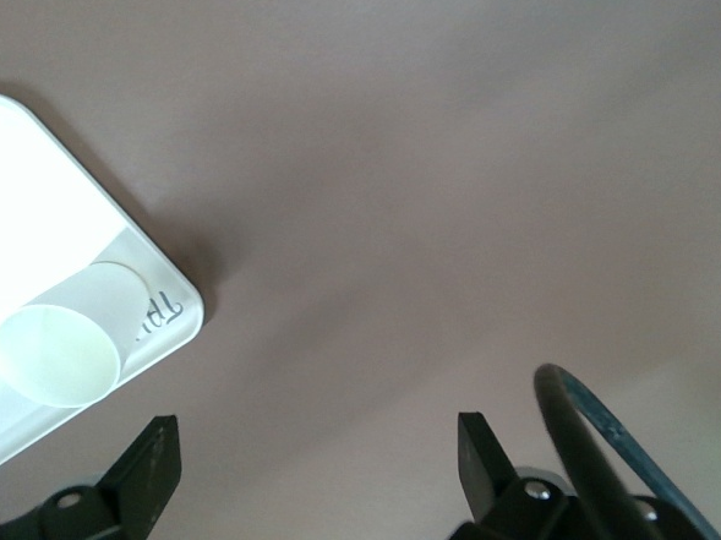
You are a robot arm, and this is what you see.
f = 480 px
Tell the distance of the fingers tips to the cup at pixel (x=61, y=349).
253 millimeters
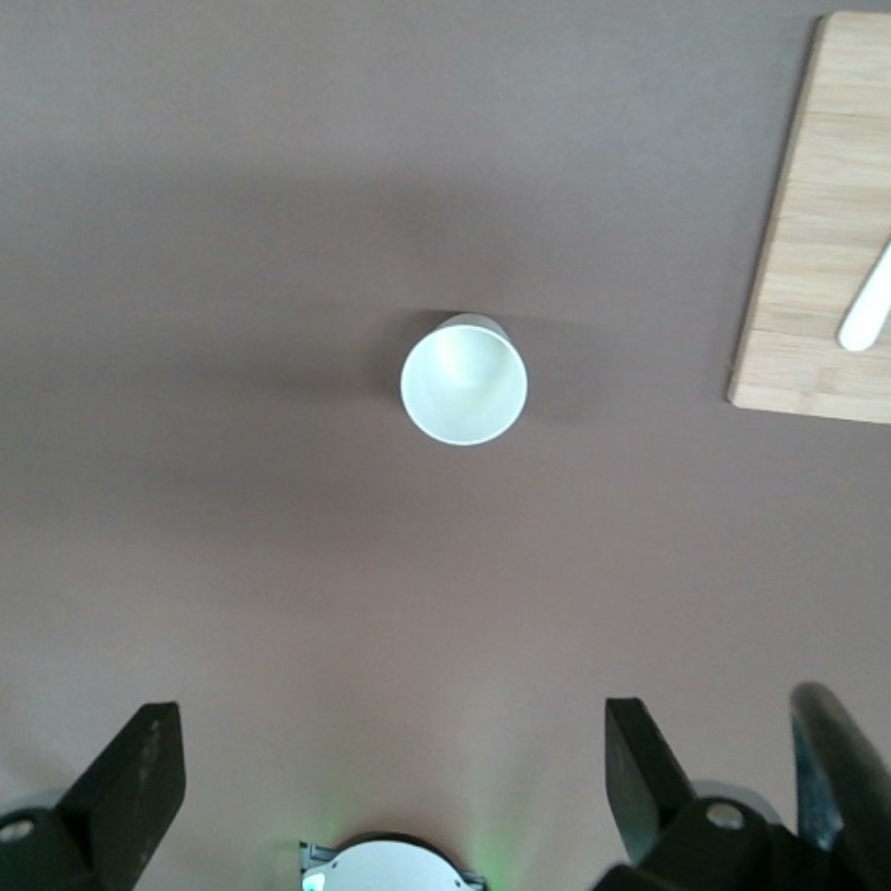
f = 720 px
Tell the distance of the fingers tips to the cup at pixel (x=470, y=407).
312 millimeters
